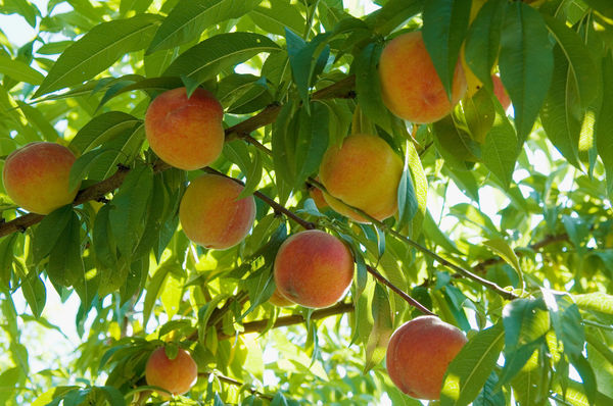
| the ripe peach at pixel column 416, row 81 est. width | 6.8 cm |
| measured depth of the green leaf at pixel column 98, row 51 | 97.8 cm |
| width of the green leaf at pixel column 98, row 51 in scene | 3.6 cm |
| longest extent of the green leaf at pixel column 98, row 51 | 13.4 cm |
